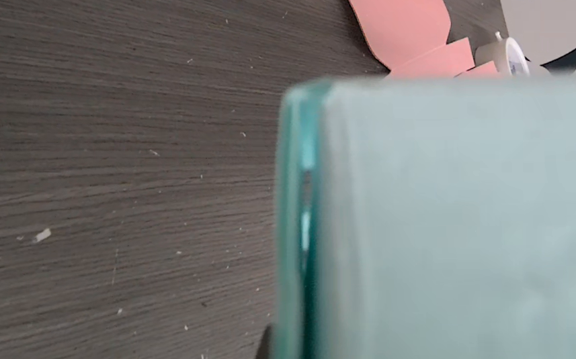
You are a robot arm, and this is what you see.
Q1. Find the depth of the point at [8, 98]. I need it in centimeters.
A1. 19.3 cm

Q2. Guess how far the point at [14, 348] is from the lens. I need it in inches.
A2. 7.5 in

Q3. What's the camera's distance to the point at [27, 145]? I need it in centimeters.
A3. 19.7 cm

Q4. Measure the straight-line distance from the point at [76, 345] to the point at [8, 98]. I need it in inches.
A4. 4.0 in

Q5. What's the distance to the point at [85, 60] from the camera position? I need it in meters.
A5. 0.217 m

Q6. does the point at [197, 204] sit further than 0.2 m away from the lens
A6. yep

